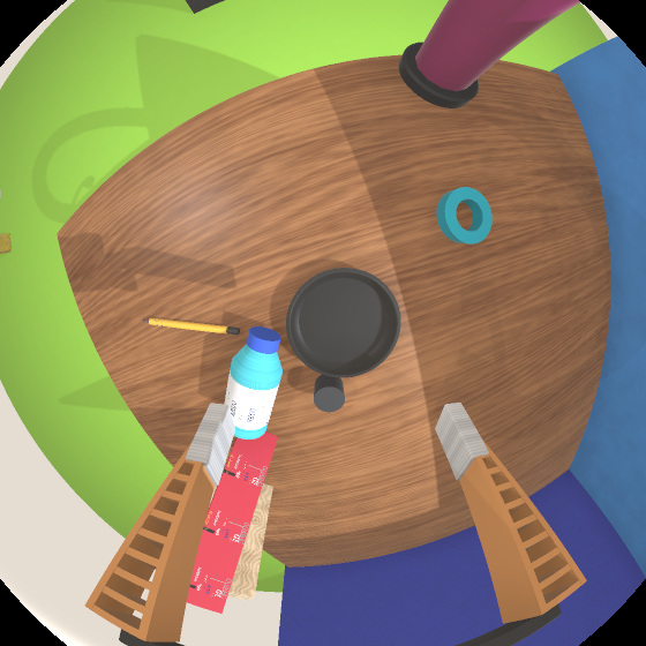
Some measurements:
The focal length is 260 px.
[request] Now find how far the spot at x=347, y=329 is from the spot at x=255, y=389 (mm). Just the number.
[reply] 106
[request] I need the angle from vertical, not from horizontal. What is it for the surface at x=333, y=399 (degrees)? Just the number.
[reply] 90
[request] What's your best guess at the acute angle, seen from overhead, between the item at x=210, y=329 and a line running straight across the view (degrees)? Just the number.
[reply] 6
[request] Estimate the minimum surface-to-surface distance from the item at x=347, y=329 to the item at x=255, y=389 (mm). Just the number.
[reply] 6
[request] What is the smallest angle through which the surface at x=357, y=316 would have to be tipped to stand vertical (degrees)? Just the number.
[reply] 90
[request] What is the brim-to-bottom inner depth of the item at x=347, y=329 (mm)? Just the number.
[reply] 14
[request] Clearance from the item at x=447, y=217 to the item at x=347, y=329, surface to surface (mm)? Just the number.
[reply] 82
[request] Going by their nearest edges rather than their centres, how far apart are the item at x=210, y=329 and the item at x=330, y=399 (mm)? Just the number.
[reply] 96
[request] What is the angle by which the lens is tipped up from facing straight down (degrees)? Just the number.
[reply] 18
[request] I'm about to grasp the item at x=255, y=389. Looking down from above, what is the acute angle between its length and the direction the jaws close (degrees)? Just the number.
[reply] 73
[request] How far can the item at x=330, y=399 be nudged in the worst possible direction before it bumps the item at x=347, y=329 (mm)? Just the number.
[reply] 5
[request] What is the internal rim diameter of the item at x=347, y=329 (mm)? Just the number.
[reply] 103
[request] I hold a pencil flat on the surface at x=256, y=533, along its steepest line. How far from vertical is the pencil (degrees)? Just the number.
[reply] 0
